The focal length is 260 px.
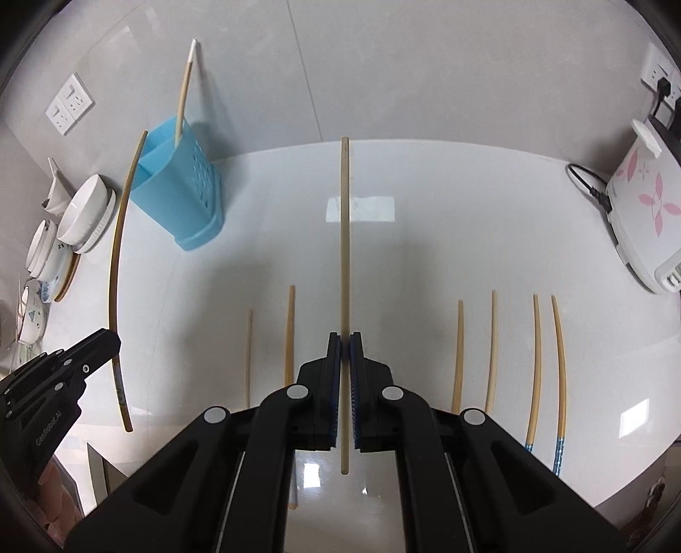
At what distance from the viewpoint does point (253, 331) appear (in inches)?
10.38

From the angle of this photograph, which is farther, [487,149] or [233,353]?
[487,149]

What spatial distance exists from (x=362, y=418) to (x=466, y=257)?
0.796ft

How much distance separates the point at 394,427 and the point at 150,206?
0.313 meters

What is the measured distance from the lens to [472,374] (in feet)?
0.716

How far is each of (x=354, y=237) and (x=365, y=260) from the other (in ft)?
0.107

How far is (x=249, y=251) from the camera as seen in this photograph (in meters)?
0.306

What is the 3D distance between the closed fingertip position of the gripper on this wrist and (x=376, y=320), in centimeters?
12.7

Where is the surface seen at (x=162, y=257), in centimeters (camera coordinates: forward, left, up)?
(32.5, 27.7, 2.9)

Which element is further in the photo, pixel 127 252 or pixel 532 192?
pixel 127 252

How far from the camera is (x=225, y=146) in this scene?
36.8 centimetres

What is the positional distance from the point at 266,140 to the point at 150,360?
0.366 meters

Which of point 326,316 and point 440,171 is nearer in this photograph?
point 326,316

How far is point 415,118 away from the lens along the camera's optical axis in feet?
1.028

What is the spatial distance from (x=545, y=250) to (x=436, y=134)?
0.226m

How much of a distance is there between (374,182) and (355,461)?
0.319 meters

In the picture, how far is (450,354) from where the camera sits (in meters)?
0.229

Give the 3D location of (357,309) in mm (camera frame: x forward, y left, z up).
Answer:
(260, -11, -32)

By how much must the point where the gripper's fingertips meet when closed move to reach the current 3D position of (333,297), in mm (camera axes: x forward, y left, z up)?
(140, 15, 15)

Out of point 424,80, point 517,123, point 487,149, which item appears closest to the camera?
point 424,80

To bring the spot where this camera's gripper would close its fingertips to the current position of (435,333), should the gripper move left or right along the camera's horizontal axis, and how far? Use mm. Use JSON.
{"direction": "right", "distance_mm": 85}

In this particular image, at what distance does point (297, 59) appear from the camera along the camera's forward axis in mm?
236

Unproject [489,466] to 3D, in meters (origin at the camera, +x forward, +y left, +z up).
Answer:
(0.045, -0.035, -0.046)

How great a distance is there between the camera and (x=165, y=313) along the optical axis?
0.941 feet

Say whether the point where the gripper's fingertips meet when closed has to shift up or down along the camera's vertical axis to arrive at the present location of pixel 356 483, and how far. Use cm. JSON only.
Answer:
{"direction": "down", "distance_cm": 15.4}

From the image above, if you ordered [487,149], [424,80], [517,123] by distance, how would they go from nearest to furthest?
[424,80] < [517,123] < [487,149]

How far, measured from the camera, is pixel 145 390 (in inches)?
9.62
